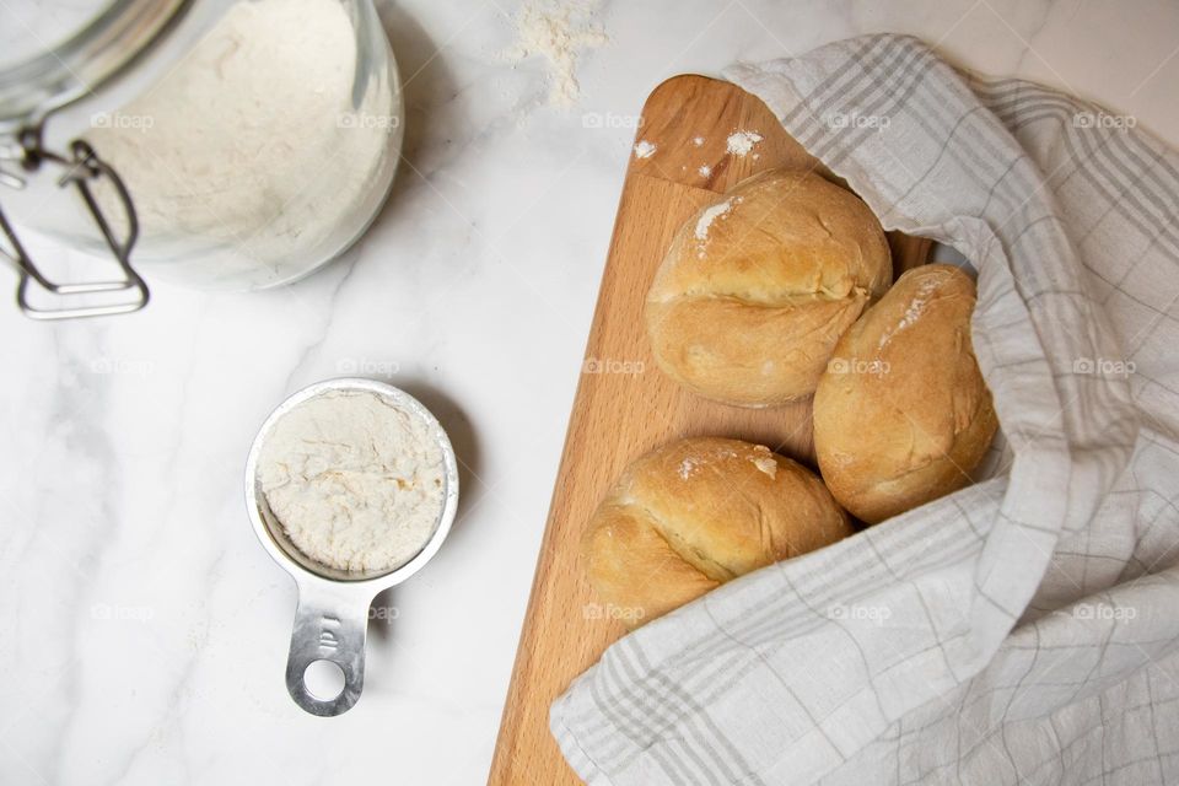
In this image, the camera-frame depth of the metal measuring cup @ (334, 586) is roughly 597 millimeters.
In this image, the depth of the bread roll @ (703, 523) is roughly 561 millimeters.
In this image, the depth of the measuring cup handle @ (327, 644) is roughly 599 millimeters.
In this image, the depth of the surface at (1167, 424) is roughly 574 millimeters.
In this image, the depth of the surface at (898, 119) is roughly 588 millimeters.
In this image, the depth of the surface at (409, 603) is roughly 639 millimeters.
